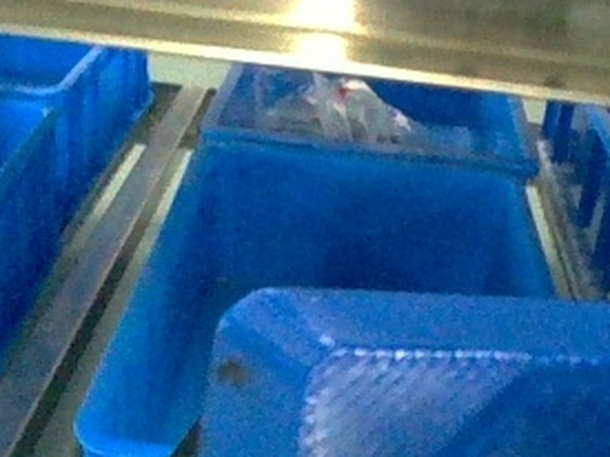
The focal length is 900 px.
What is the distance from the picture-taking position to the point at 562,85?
0.262 m

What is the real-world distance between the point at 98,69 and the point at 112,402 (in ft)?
1.954

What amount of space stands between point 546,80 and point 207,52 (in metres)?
0.100

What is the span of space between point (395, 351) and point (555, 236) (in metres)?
0.996

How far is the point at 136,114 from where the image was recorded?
1257 millimetres

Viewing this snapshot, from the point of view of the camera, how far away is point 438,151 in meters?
0.877

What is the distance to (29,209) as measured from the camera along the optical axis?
34.07 inches

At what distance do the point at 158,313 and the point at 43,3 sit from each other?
1.410 feet

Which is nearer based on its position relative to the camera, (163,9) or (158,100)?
(163,9)

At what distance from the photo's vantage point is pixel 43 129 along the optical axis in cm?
88.3

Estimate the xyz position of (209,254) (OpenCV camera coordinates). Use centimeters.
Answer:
(-9.1, 2.4, 89.2)

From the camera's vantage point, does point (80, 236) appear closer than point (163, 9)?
No

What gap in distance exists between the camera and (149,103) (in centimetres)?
130.7

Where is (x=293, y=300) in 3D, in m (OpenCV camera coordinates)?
(-0.001, 0.007, 0.088)

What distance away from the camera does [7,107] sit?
92.5 cm

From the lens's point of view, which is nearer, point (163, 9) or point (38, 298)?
point (163, 9)

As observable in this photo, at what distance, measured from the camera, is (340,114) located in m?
1.066
